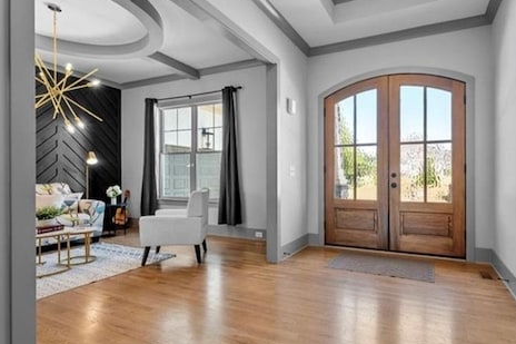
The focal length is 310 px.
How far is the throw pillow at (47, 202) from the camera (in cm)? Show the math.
Edges: (35, 201), (62, 201)
True span ≈ 39.3 cm
Span in the image = 62 - 35 = 27 px
Depth = focal length · true span / span in the image = 310 · 39.3 / 27 = 451.2 cm
